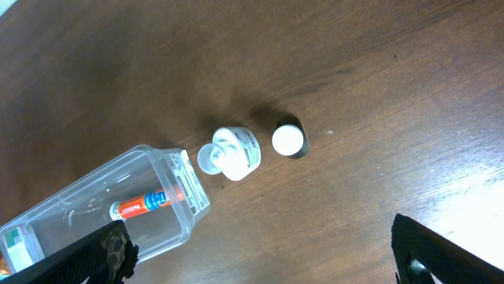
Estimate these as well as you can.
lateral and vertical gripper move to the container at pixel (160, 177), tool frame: Left by 10.8 cm, down by 9.4 cm.
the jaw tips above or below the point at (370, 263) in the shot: Above.
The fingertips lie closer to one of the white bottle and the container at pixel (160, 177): the white bottle.
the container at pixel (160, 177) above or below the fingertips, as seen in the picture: Above.
